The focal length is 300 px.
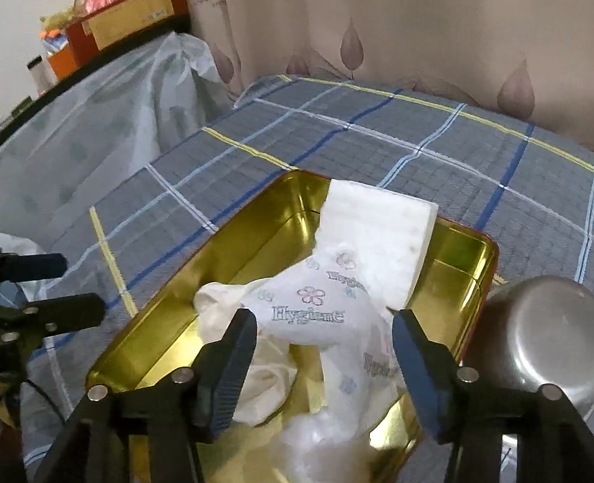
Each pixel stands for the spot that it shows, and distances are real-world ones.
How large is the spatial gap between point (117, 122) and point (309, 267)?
30.84 inches

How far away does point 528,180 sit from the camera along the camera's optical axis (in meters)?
0.247

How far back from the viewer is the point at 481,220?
0.758 ft

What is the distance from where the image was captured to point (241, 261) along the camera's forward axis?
0.796 feet

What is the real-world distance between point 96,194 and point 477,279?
2.922 ft

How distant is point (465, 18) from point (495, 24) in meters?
0.040

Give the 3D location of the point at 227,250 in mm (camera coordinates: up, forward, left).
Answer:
(-7, 226, 52)

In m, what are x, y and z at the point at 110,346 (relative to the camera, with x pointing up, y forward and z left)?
(-0.069, 0.167, 0.126)

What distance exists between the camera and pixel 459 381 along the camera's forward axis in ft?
0.224

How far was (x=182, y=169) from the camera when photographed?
1.259 ft

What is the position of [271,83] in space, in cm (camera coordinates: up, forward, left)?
(30.9, 54.1, 5.5)

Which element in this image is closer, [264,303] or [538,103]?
[264,303]

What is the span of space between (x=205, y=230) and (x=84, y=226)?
22.0cm

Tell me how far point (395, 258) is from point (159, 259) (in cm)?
22.1

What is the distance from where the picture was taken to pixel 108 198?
1.263ft

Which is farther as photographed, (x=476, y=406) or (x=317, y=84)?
(x=317, y=84)

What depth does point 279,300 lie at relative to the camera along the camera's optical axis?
14.7 cm

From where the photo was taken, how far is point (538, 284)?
0.470 feet

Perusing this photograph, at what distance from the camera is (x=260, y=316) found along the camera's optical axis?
0.464 ft

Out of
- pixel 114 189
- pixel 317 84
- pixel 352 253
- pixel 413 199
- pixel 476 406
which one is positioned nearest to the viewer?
pixel 476 406

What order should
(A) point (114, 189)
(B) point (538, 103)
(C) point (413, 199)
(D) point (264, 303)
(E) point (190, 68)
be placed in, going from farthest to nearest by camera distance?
(E) point (190, 68) → (A) point (114, 189) → (B) point (538, 103) → (C) point (413, 199) → (D) point (264, 303)

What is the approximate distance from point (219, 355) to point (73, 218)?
864 mm
